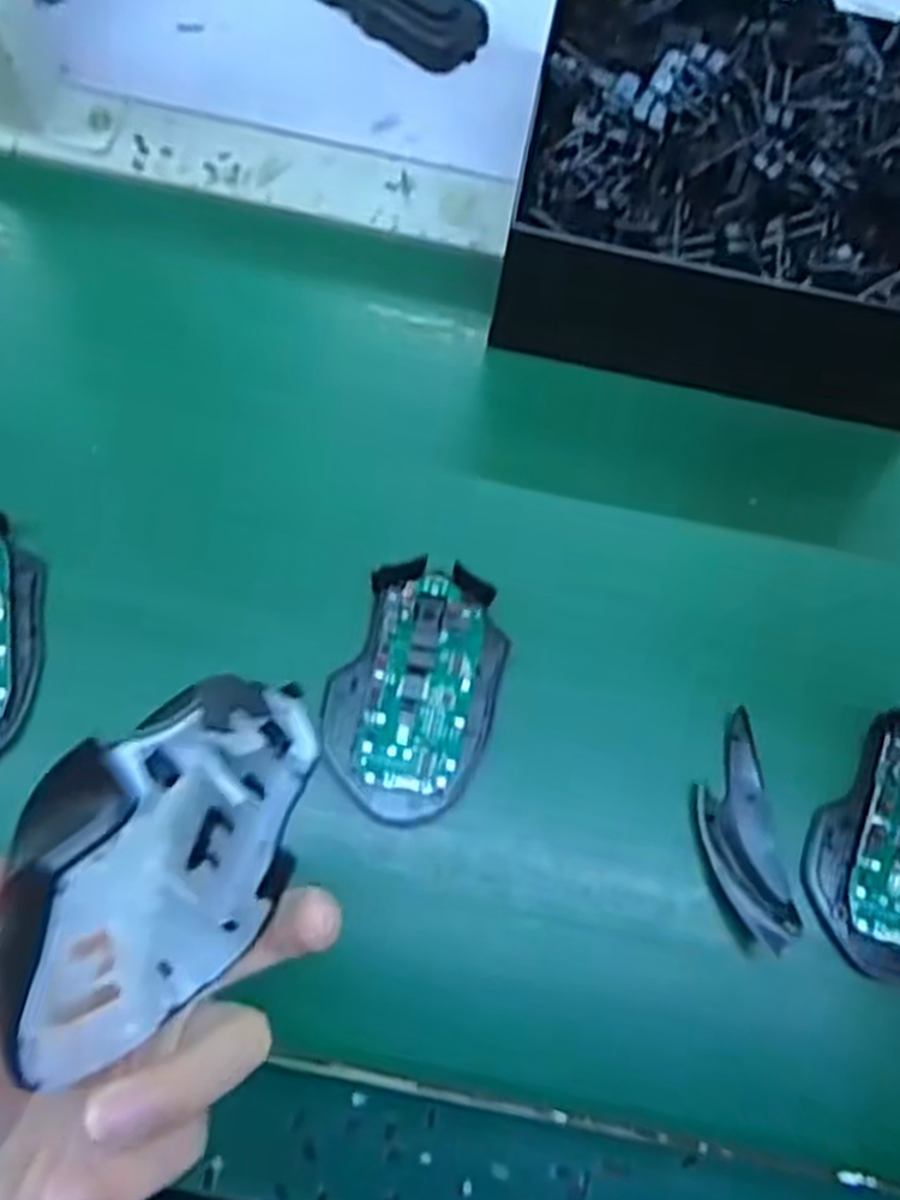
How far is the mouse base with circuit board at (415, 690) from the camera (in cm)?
42.7
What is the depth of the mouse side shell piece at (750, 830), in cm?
41.6
